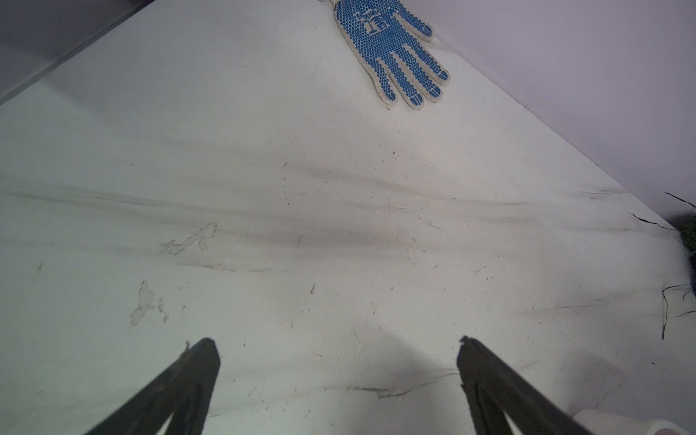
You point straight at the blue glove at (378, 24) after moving 50 mm to the right and 154 mm up.
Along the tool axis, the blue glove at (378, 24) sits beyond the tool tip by 350 mm.
